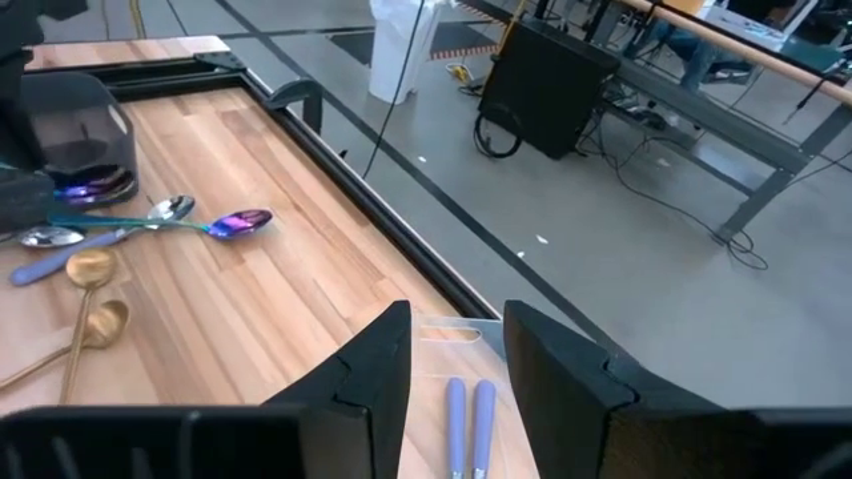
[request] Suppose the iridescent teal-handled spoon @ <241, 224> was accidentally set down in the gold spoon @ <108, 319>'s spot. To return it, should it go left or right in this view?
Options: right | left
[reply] right
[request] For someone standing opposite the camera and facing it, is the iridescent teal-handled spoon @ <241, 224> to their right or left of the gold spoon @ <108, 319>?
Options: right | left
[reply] left
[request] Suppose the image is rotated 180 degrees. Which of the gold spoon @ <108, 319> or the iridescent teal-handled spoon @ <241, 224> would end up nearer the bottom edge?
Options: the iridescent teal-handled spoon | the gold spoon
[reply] the iridescent teal-handled spoon
